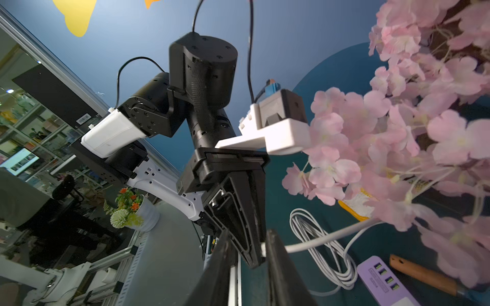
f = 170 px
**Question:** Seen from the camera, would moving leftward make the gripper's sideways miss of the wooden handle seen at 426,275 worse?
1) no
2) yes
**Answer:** 2

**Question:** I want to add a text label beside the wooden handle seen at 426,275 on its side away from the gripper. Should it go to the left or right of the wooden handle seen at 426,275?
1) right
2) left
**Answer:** 1

